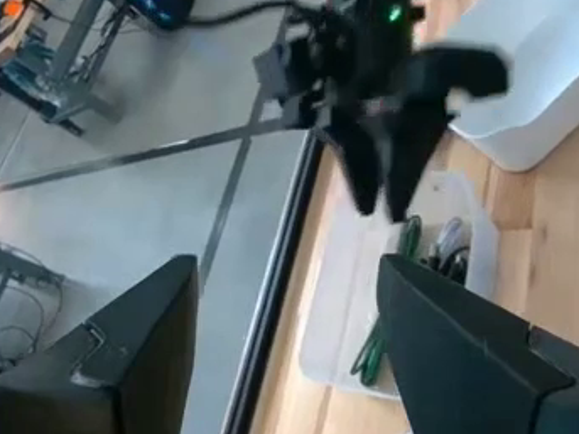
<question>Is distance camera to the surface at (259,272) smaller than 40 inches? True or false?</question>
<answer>False.</answer>
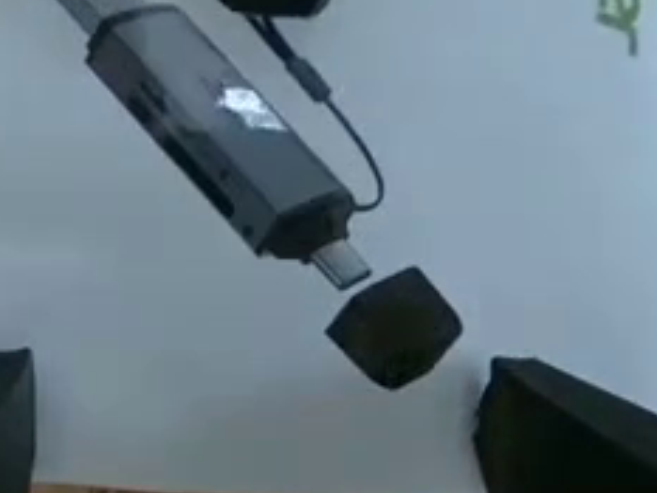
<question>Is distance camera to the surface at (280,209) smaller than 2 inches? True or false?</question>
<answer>False.</answer>
